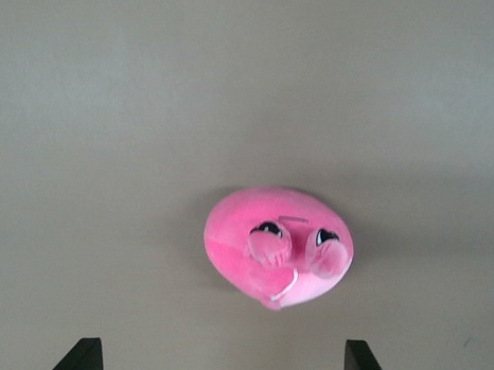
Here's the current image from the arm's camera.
Operator: Relative to the dark eye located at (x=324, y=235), is a rightward gripper move in the camera view a move away from or toward it?
[a] away from [b] toward
Robot: b
Operator: Would someone who claims the dark eye lies right of the image centre be mistaken?
[a] yes [b] no
Robot: b
